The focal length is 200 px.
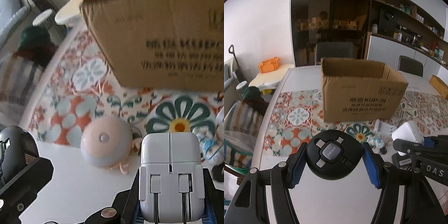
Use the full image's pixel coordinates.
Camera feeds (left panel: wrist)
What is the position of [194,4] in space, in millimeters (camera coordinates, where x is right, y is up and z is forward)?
(63, 93, 142)

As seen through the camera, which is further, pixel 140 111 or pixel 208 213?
pixel 140 111

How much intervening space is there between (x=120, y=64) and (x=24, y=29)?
14.92 inches

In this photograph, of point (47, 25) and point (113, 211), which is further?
point (47, 25)

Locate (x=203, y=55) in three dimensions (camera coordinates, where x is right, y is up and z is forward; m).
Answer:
(0.093, 0.062, 0.189)

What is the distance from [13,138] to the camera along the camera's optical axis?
133mm

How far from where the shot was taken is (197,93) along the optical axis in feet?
0.833

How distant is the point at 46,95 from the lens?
0.399 metres

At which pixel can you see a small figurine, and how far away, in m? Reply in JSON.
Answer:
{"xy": [210, 147], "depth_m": 0.187}

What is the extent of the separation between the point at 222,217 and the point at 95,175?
0.215 meters

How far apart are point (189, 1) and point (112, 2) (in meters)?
0.074

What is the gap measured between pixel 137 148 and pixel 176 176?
176 millimetres

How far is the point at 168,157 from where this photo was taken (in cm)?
8.1

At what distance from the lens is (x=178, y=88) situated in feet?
0.847

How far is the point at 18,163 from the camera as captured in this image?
0.119m

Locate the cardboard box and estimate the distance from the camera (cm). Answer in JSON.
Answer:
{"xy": [196, 37], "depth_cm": 17.2}

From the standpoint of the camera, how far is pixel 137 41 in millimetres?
212

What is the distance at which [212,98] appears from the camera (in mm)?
241

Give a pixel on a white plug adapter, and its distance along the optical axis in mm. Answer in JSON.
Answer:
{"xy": [170, 167], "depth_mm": 79}
